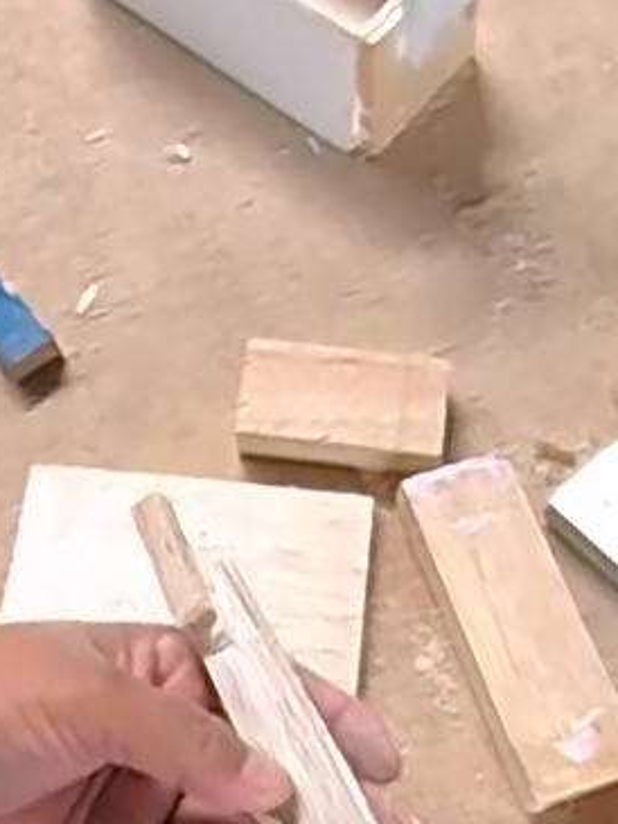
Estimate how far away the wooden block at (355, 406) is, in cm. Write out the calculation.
Edge pixels: (237, 397), (448, 421)
Real size: about 7.7 cm
Size in pixels = sqrt((448 - 237)^2 + (421 - 397)^2) = 212 px
Focal length: about 1360 px
Distance from the camera = focal length * real size / size in pixels = 1360 * 7.7 / 212 = 49.4 cm
